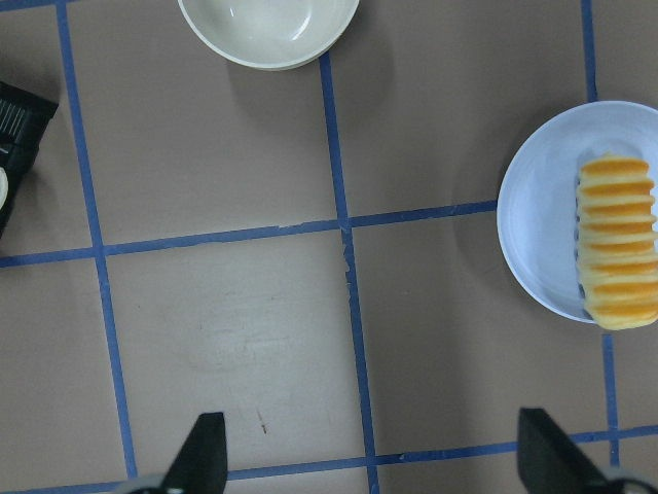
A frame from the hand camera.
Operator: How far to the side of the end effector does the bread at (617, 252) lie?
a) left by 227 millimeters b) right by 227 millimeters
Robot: b)
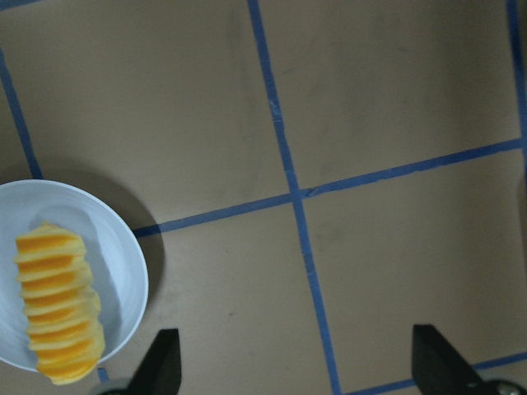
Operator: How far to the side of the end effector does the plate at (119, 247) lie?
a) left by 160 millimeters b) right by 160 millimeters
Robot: a)
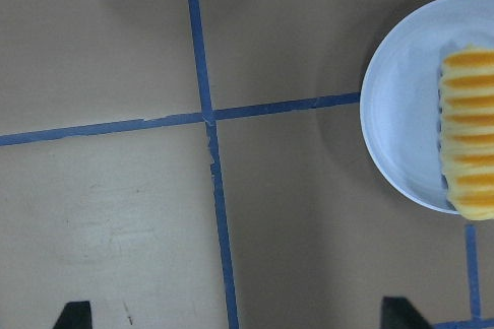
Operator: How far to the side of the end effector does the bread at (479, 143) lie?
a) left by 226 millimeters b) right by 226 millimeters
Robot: b)
